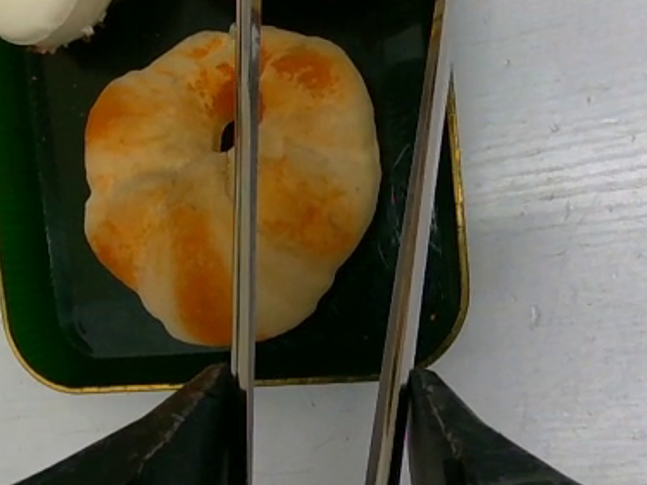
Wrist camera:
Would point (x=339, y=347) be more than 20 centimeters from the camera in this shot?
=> yes
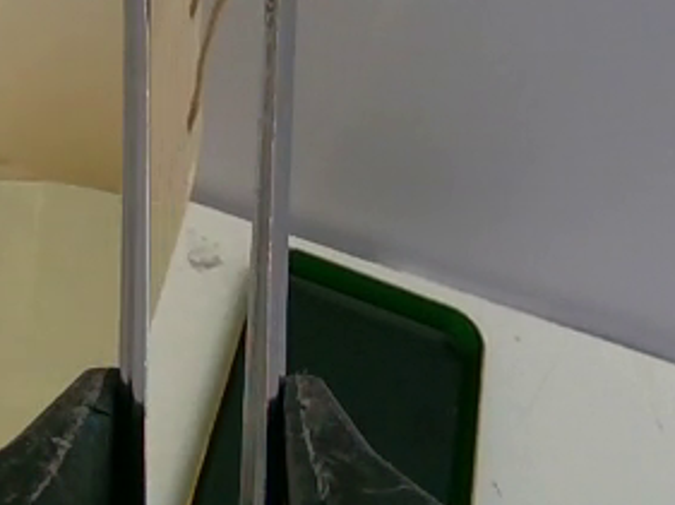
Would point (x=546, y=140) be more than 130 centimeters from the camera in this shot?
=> no
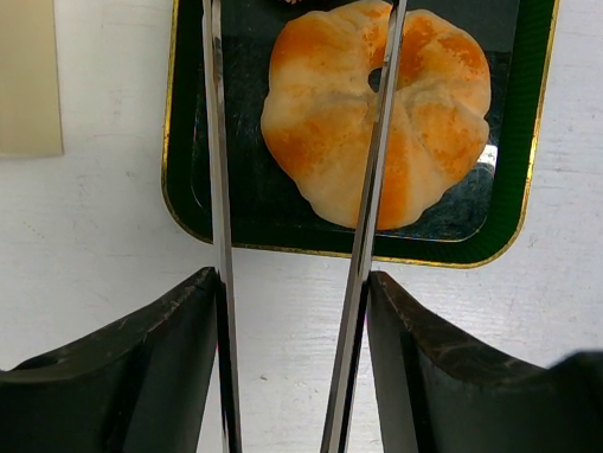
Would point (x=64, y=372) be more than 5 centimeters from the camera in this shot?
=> yes
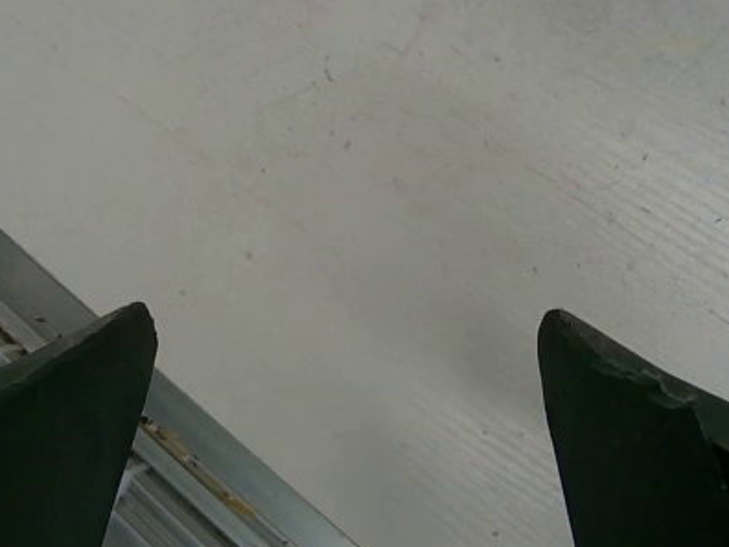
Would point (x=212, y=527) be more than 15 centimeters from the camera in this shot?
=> yes
